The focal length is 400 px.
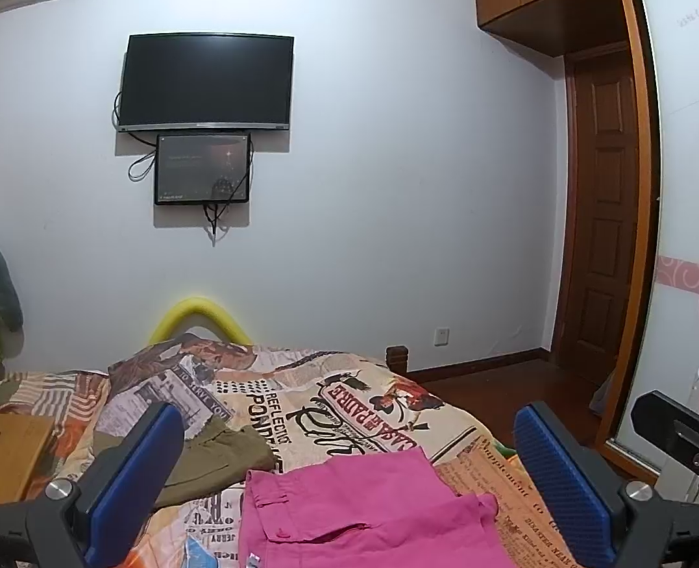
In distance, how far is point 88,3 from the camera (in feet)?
3.851

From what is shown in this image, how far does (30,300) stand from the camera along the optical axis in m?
1.353

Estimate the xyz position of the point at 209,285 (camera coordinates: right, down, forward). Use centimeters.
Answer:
(-60.6, 0.4, 165.7)

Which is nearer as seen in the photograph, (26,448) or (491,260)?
(26,448)

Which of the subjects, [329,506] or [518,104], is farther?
[518,104]

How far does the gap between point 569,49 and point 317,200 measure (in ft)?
6.072

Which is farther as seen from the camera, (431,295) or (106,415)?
(431,295)

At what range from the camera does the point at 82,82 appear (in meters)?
1.272

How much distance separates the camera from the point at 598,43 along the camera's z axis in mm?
1676

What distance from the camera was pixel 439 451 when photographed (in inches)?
25.99

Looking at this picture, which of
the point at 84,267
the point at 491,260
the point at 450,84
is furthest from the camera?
the point at 491,260

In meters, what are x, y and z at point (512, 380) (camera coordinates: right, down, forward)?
(0.978, 0.572, 2.210)

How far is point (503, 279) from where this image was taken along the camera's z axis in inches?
88.90

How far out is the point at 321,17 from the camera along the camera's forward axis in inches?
62.03

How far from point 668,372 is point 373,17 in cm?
201.3

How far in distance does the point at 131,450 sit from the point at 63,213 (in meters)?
1.756

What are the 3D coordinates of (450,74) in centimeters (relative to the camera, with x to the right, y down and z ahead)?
(53.3, -111.5, 186.9)

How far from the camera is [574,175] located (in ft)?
7.056

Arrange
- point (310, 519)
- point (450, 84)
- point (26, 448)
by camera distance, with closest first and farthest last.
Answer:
point (310, 519), point (26, 448), point (450, 84)

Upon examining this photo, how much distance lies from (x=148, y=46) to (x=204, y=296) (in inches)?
44.37

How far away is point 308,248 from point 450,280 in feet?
2.658

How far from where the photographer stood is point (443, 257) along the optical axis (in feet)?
6.770

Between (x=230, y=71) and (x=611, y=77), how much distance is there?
2067 millimetres
